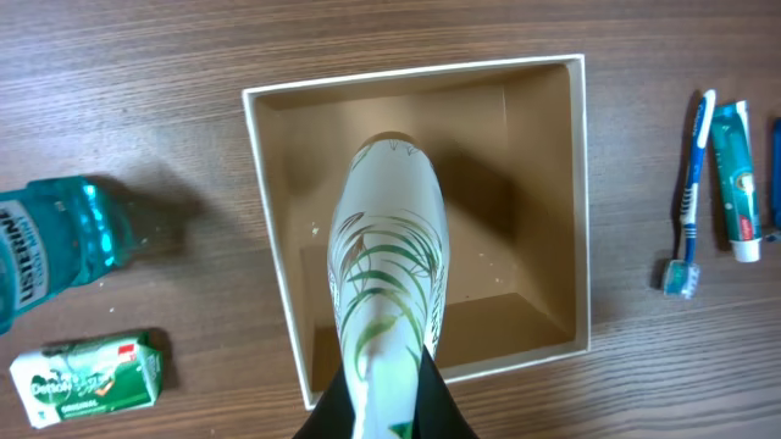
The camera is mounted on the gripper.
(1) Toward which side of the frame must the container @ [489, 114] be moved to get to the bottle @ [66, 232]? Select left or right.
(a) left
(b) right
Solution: (a) left
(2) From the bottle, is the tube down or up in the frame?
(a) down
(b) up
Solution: (b) up
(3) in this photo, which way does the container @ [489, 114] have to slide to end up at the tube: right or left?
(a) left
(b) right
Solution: (b) right
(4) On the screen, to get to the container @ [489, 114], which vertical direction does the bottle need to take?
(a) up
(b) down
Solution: (a) up
